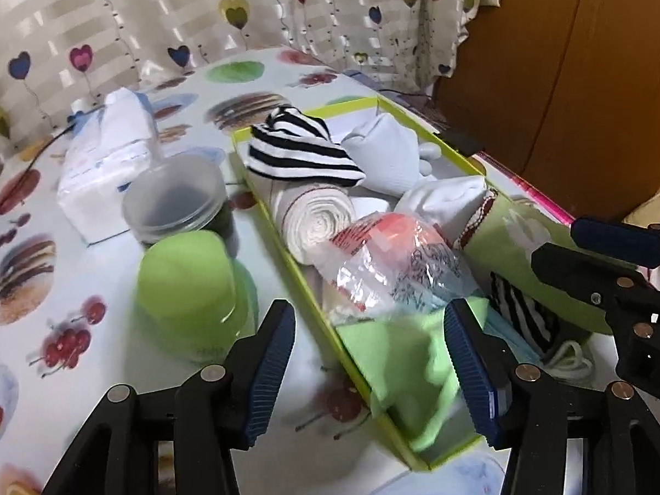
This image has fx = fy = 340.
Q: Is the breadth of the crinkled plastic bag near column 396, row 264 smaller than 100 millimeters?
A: yes
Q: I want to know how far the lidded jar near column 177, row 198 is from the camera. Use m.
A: 0.175 meters
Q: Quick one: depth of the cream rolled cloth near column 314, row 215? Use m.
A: 0.180 meters
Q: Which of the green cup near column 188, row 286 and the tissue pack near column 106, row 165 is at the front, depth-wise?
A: the green cup
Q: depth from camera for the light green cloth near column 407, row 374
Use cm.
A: 13.2 centimeters
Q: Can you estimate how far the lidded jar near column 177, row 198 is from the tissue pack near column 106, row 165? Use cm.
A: 8.0 centimeters
